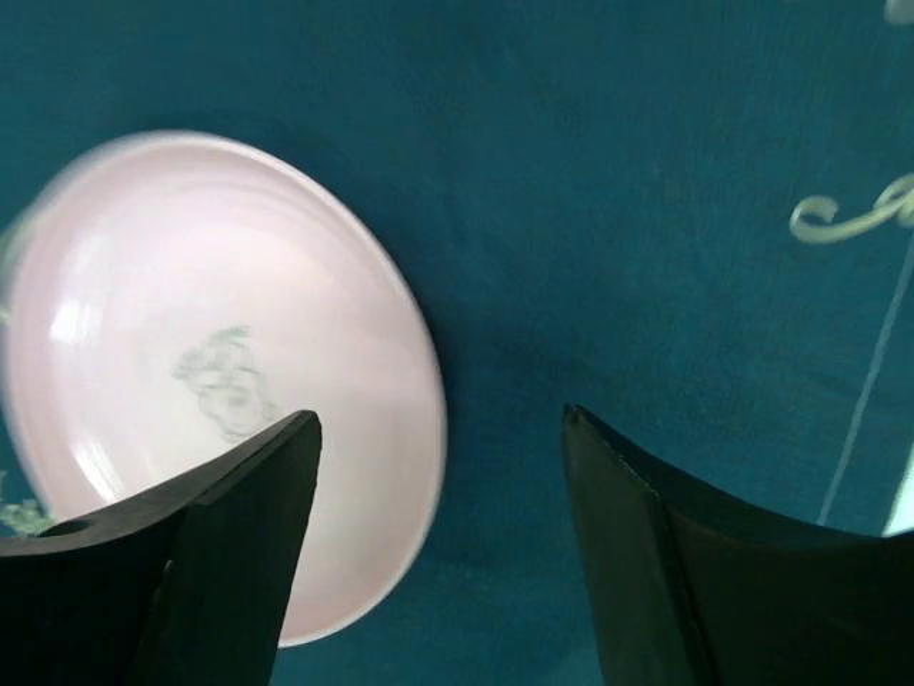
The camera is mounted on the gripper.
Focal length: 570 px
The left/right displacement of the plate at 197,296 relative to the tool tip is 101 millimetres to the left.
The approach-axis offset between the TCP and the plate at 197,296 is 82 millimetres.
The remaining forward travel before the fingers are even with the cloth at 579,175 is 75 millimetres.
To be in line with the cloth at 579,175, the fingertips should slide 43 millimetres to the right.
